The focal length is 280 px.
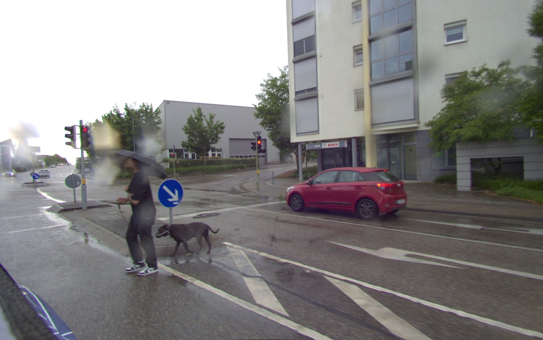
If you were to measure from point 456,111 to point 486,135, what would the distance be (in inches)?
173

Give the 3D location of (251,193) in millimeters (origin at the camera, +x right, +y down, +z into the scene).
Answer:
(-948, 1438, 17237)

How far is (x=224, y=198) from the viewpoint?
49.4 ft

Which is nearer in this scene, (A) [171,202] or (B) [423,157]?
(A) [171,202]

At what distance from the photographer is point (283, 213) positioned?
9.47 metres

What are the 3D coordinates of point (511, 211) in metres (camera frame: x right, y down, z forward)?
(6.89, 1.17, 7.96)

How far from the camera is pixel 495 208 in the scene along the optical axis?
8.59m

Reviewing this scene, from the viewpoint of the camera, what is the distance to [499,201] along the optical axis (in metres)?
9.55

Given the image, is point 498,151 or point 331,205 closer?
point 331,205

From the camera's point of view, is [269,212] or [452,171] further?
[452,171]

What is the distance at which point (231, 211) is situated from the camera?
10.1 meters

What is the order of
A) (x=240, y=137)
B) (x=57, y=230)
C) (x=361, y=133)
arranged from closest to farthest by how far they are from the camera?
1. (x=57, y=230)
2. (x=361, y=133)
3. (x=240, y=137)

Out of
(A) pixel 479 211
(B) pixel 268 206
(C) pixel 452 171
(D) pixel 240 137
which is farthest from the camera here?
(D) pixel 240 137

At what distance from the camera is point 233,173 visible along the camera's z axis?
128 ft

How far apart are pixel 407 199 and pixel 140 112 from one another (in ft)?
130

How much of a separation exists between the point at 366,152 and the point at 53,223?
1572 centimetres

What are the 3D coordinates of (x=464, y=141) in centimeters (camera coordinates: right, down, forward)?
(890, -122, 1276)

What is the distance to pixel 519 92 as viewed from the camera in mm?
11011

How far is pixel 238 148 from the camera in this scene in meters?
54.2

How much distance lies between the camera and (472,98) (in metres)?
12.1

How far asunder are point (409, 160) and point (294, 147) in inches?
353

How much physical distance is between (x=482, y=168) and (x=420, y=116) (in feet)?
13.3

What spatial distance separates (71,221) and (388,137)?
17.4m
